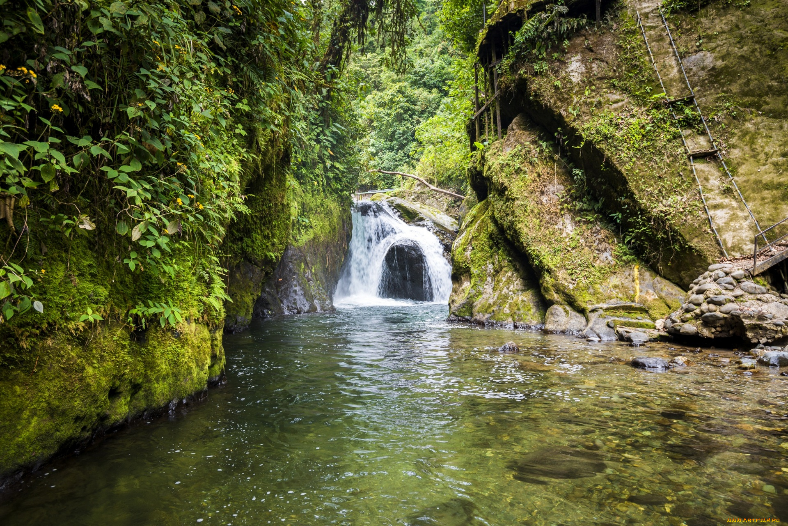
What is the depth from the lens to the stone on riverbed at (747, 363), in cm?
539.1
